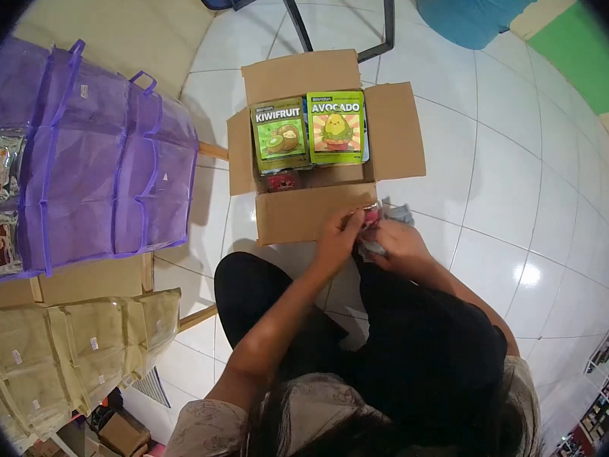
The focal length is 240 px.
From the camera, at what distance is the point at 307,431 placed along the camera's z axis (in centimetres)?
15.0

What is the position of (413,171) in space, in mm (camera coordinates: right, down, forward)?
(194, -104, 379)

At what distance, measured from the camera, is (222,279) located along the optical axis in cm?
46.5

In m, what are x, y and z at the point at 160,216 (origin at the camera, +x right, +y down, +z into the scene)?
(-0.267, -0.023, 0.375)

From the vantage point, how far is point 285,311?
334mm

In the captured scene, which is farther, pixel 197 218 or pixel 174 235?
pixel 197 218

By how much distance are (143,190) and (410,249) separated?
0.43 metres

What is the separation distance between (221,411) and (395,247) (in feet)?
1.10

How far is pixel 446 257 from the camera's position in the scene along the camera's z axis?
1.717 ft

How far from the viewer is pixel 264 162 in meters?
0.47

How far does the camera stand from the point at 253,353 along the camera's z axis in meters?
0.32

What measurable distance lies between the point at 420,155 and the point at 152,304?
55.6 centimetres

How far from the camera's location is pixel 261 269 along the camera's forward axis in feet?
1.58

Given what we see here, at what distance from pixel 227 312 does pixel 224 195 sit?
29.7 cm

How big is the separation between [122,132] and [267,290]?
0.41 meters

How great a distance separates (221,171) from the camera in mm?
574

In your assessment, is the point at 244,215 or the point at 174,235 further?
the point at 244,215

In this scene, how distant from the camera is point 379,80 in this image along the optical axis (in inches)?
22.88

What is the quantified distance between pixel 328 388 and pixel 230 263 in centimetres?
32.2

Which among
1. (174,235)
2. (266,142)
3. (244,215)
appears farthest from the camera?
(244,215)

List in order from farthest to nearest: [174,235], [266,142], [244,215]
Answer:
[244,215]
[266,142]
[174,235]

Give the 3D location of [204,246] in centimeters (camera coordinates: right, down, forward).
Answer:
(-28.1, 4.7, 61.2)
